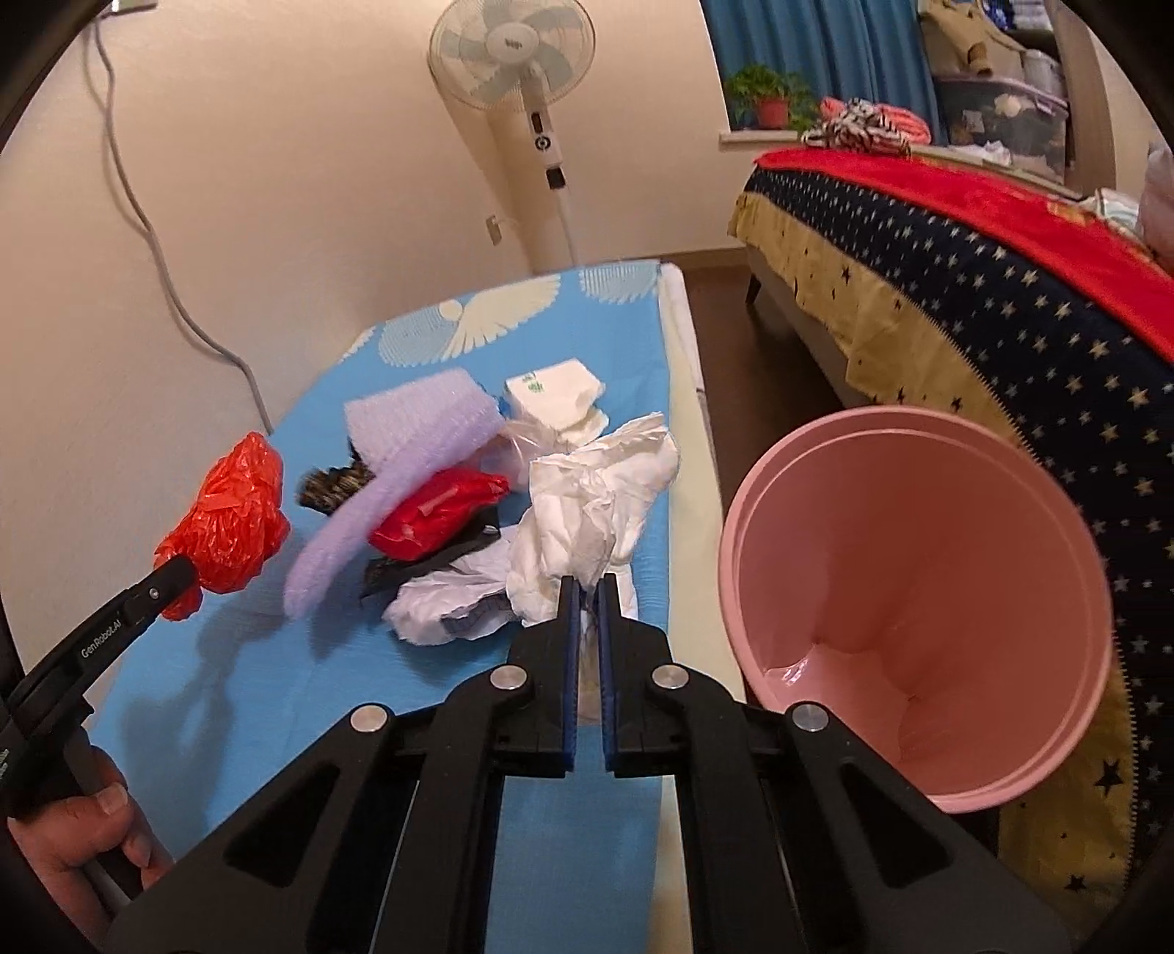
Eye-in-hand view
Cutting a taut straight cable from the camera to each object, which object, the red packet @ (432, 511) or the folded napkin pack, gets the longer cable?
the folded napkin pack
Which wording, farther from or closer to, turns 'the folded napkin pack is ___ the lens than the red packet @ (432, 511)' into an incorrect statement?
closer to
